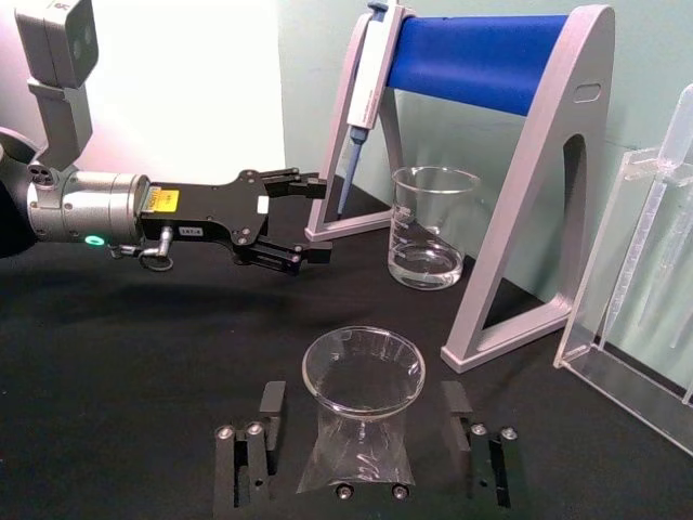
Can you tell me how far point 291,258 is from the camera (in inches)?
12.50

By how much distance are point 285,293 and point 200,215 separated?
0.15m

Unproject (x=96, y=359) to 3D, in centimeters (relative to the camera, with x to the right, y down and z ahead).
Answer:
(-21.2, 8.5, 36.3)

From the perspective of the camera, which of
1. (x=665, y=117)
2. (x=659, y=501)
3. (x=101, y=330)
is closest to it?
(x=659, y=501)

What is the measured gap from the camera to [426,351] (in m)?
0.38

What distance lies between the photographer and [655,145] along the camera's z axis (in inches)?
13.19

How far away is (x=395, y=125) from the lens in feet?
1.77

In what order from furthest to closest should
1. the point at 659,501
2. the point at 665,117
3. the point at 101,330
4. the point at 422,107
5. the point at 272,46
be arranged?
the point at 272,46 > the point at 422,107 > the point at 101,330 > the point at 665,117 > the point at 659,501

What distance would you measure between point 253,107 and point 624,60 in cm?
80.4

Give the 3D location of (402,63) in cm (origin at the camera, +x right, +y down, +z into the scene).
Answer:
(5.8, -19.6, 42.3)

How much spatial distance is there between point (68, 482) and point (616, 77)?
0.50m

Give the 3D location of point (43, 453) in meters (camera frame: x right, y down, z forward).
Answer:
(-0.201, 0.130, 0.283)

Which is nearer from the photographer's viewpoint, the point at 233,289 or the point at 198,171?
the point at 233,289

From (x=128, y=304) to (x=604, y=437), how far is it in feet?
1.43

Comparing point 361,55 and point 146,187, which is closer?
point 146,187

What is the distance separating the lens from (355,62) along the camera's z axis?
46.7cm

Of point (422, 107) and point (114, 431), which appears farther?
point (422, 107)

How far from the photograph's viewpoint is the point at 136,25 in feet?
2.70

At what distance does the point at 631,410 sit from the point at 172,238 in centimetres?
37.6

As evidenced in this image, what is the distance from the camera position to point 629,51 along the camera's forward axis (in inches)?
13.13

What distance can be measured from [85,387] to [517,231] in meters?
0.35

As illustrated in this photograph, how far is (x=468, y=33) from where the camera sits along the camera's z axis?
35.3cm

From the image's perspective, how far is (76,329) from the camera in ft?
1.30
